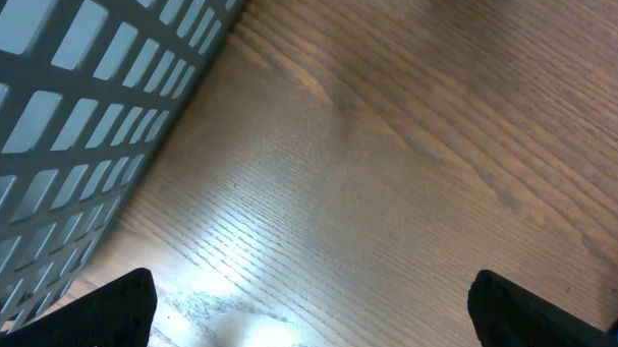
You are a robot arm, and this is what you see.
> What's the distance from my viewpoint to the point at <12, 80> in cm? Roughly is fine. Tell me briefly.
Roughly 10 cm.
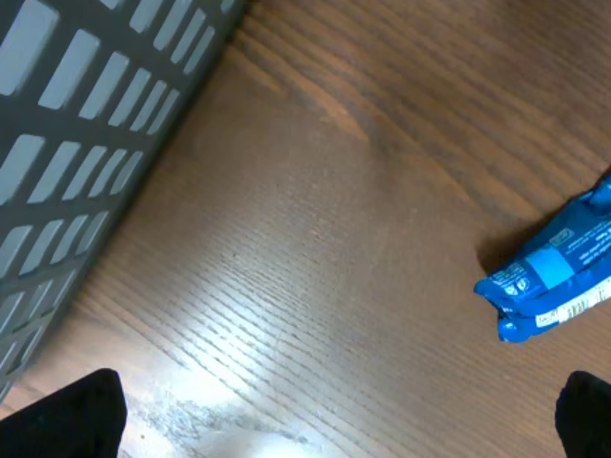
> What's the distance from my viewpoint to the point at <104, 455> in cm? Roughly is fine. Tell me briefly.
Roughly 10 cm.
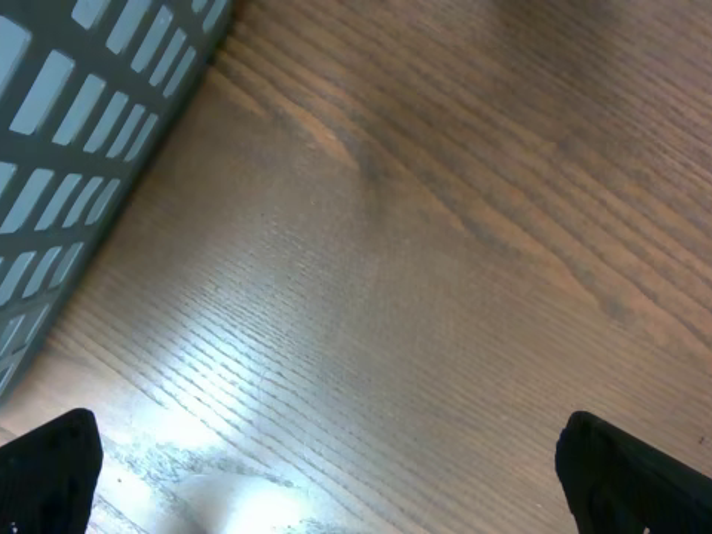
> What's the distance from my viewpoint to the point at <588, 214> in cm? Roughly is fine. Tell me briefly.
Roughly 29 cm.
